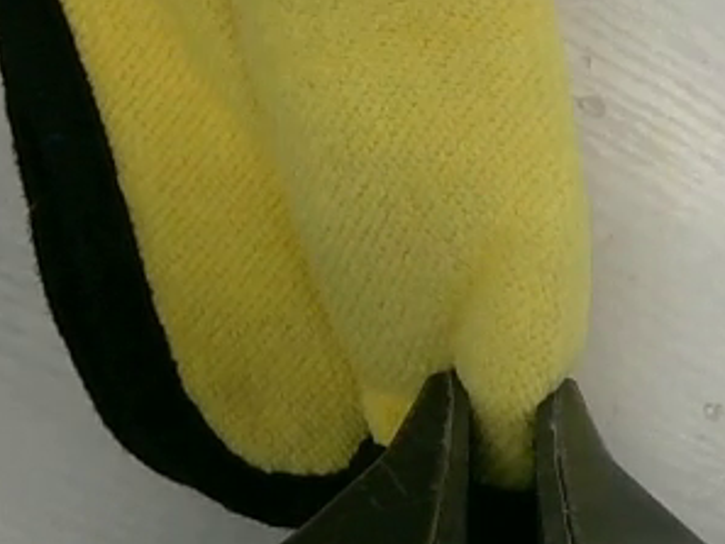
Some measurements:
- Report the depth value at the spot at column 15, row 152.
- About 17.7 centimetres
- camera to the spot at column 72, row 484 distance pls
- About 18.0 centimetres
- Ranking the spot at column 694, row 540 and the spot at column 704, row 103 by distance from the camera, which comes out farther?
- The spot at column 704, row 103
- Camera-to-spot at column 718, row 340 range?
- About 16.5 centimetres
